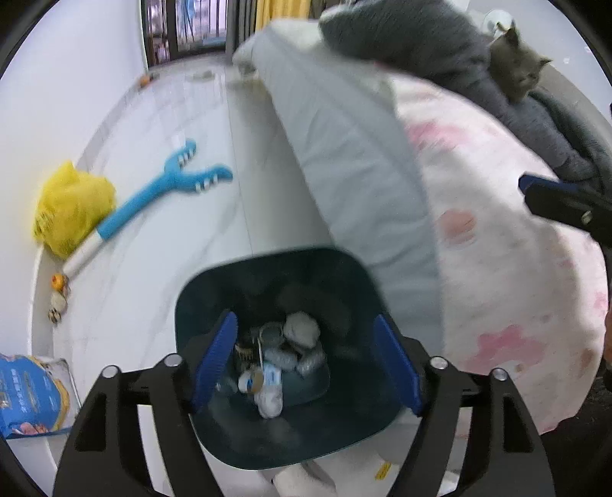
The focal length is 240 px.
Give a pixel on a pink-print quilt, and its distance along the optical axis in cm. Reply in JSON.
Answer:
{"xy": [497, 229], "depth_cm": 13.6}

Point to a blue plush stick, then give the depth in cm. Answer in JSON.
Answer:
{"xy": [150, 192], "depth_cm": 58.8}

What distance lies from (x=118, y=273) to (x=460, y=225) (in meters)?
0.716

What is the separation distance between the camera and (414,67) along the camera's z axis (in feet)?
0.727

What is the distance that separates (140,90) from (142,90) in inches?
1.55

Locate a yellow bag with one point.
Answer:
(69, 207)

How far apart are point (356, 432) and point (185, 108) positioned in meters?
1.349

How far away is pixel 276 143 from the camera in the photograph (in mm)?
793

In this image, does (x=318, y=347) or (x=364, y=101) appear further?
(x=318, y=347)

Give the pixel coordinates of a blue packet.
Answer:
[27, 398]

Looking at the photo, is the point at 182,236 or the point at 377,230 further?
the point at 182,236

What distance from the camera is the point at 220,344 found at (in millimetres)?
91

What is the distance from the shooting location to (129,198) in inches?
24.06

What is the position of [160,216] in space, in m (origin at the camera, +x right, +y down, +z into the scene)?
(-0.419, -0.107, 0.590)

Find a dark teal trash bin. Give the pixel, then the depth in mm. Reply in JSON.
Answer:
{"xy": [214, 306], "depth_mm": 292}

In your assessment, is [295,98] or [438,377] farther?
[295,98]

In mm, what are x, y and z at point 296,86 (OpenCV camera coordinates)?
(-18, -369, 426)

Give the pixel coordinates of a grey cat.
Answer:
(520,69)

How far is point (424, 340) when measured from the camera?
0.626 feet

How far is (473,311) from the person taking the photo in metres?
0.146

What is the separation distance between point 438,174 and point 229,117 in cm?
98.1

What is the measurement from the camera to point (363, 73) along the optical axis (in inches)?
9.78

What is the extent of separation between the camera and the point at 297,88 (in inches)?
16.51
